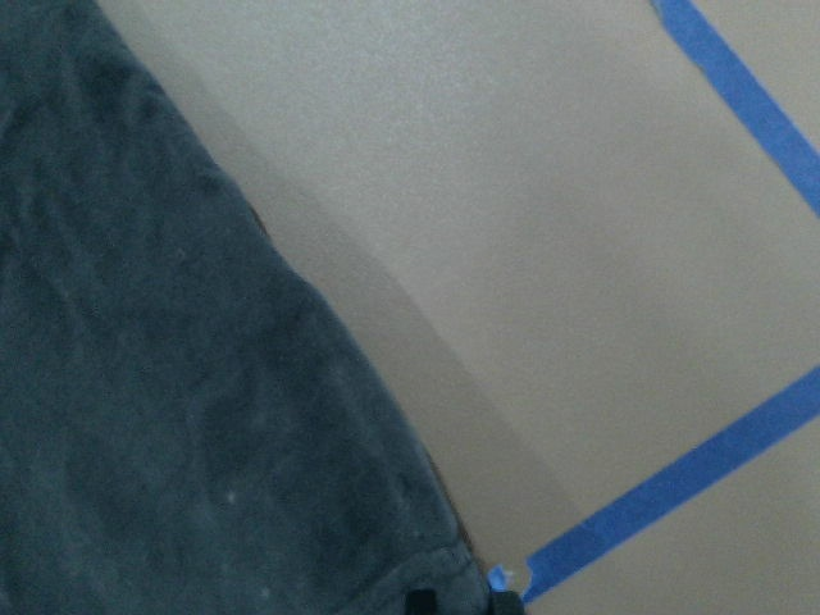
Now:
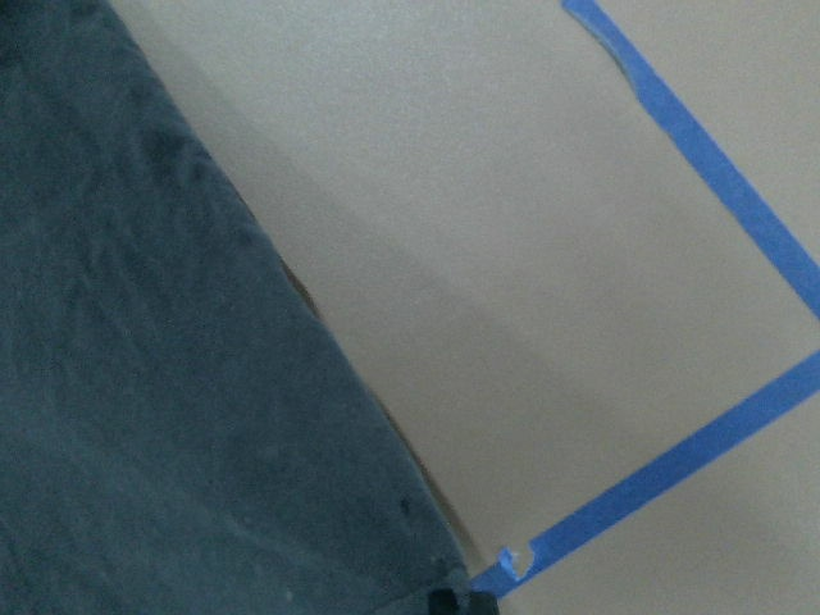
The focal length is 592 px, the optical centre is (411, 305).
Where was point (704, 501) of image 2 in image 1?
[740, 509]
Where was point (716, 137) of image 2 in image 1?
[756, 73]
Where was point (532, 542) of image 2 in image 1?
[530, 559]
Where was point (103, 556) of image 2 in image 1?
[5, 572]
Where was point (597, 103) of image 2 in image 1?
[615, 31]
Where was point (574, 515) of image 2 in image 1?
[582, 526]
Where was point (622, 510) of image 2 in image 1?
[640, 520]
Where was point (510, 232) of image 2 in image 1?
[509, 183]
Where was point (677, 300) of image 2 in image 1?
[708, 266]
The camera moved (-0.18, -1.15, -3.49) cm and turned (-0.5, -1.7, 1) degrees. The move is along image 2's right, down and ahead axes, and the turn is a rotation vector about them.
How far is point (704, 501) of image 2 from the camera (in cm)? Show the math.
In image 1: (740, 509)
Lens distortion: small
Without the rotation = (740, 509) rotated by (0.5, 1.7, -1) degrees = (766, 501)
Parallax in x = 766 - 704 = 62 px
Pixels from centre = 766 - 411 = 355 px
Depth = (focal length · move right - pixels from centre · move ahead) / parallax = (592 · (-0.18) - 355 · (-3.49)) / 62 = (-106.56 - (-1238.95)) / 62 = 1132.39 / 62 = 18.3 cm
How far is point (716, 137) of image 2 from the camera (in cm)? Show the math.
In image 1: (756, 73)
Lens distortion: small
Without the rotation = (756, 73) rotated by (0.5, 1.7, -1) degrees = (777, 57)
Parallax in y = 57 - 137 = -80 px
Pixels from centre = 57 - 305 = -248 px
Depth = (focal length · move down - pixels from centre · move ahead) / parallax = (592 · (-1.15) - (-248) · (-3.49)) / (-80) = (-680.8 - 865.52) / (-80) = -1546.32 / (-80) = 19.3 cm
